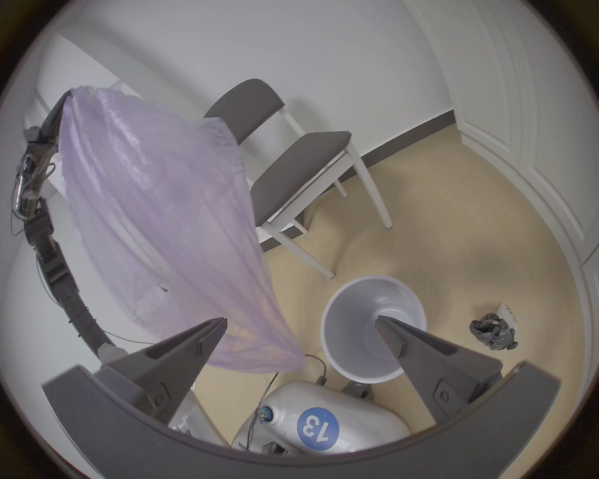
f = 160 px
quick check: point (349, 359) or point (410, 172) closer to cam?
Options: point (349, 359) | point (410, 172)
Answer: point (349, 359)
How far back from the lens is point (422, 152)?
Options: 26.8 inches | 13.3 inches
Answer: 26.8 inches
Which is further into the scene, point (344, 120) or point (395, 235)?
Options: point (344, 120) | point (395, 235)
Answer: point (344, 120)
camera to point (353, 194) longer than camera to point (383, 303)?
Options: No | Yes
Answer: Yes
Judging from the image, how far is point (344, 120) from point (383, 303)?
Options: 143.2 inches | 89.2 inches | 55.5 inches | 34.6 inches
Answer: 34.6 inches
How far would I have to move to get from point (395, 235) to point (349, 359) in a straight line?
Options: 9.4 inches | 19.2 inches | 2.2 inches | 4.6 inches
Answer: 19.2 inches
